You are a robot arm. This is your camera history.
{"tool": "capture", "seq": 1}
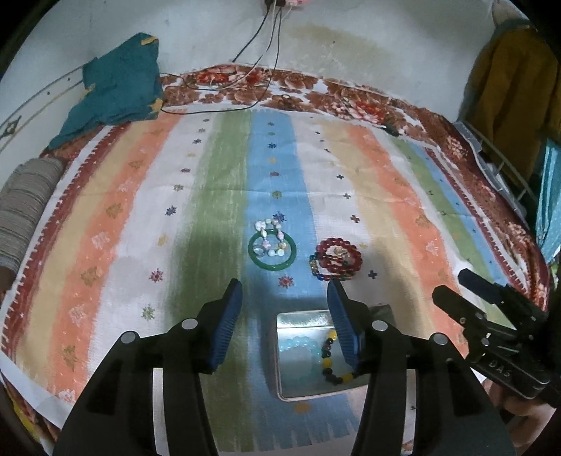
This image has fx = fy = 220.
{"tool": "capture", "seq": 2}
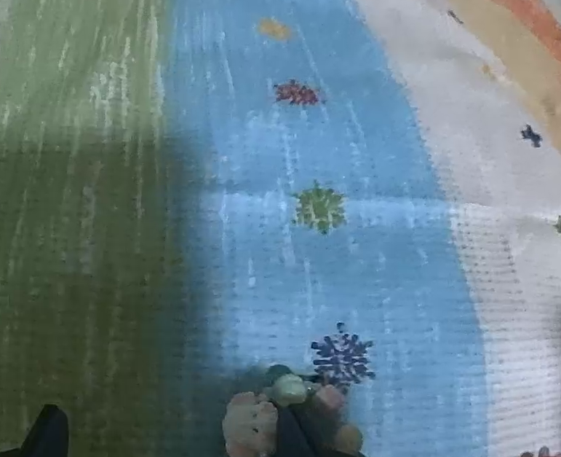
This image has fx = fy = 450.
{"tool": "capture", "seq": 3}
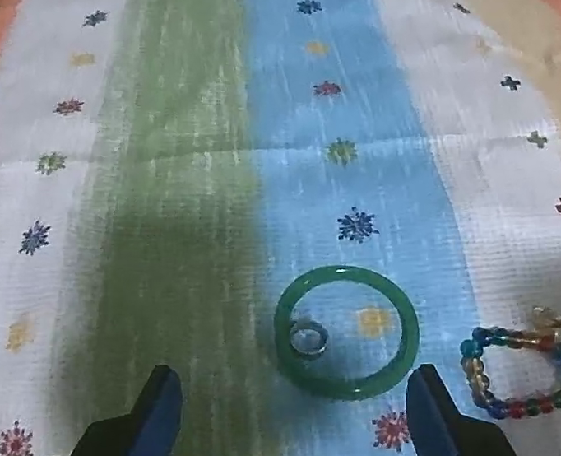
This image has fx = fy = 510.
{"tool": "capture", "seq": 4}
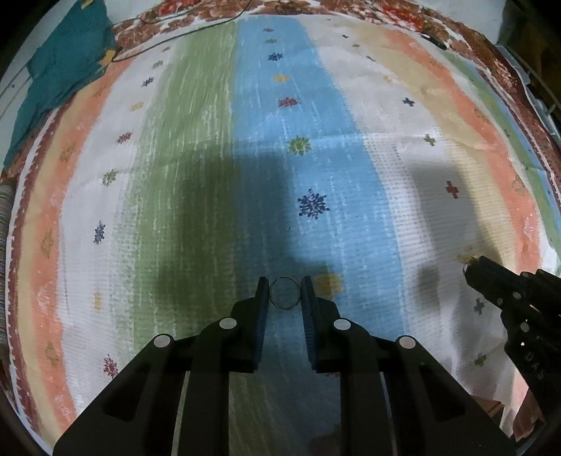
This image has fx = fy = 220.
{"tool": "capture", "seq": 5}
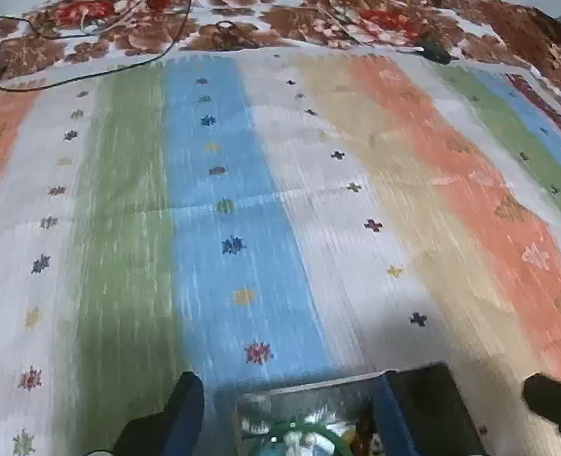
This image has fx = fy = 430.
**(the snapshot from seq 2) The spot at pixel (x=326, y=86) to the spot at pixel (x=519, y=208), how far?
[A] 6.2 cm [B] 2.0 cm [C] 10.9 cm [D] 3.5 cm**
[C] 10.9 cm

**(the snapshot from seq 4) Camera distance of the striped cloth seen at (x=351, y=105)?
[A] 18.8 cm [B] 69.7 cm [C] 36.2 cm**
[A] 18.8 cm

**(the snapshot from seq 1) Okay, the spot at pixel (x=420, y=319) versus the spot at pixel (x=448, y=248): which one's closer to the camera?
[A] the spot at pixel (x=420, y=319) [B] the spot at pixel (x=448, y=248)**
[A] the spot at pixel (x=420, y=319)

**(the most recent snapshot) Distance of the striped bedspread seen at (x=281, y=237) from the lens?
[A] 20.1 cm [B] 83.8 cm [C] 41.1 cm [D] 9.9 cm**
[C] 41.1 cm

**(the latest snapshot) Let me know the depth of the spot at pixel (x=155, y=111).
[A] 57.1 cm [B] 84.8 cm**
[A] 57.1 cm

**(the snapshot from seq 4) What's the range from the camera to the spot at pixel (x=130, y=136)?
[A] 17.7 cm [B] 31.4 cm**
[A] 17.7 cm

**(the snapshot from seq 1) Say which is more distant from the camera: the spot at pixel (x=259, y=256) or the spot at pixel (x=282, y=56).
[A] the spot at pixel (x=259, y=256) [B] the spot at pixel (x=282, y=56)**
[B] the spot at pixel (x=282, y=56)

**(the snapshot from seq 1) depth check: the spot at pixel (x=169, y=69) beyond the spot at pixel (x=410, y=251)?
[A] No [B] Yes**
[B] Yes

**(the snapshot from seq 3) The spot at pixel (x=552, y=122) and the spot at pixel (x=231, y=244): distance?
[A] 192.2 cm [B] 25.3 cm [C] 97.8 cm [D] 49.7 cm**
[B] 25.3 cm

